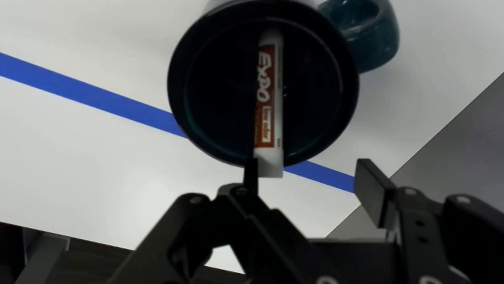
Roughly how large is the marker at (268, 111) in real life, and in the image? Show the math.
True size ≈ 9.4 cm
Endpoints: (268, 30), (268, 177)
Apparent size = 177 - 30 = 147 px
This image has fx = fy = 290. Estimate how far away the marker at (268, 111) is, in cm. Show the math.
Depth = focal length * true size / apparent size = 290 * 9.4 / 147 = 18.5 cm
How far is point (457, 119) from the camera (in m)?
0.268
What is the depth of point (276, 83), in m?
0.179
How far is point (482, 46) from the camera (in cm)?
22.6
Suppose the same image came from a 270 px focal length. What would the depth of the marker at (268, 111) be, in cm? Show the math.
Depth = focal length * true size / apparent size = 270 * 9.4 / 147 = 17.3 cm
